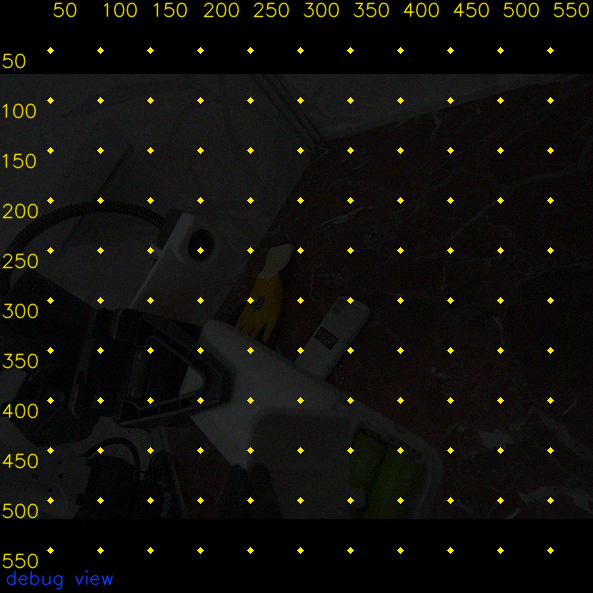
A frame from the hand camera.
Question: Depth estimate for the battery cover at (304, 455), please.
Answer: around 91 mm

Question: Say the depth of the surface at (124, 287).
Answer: around 601 mm

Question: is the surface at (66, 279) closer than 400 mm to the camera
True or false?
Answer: false

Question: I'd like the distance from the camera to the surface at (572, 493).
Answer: around 227 mm

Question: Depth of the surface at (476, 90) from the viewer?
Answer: around 502 mm

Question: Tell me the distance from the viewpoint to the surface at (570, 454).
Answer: around 237 mm

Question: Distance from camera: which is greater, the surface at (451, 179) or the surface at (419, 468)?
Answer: the surface at (451, 179)

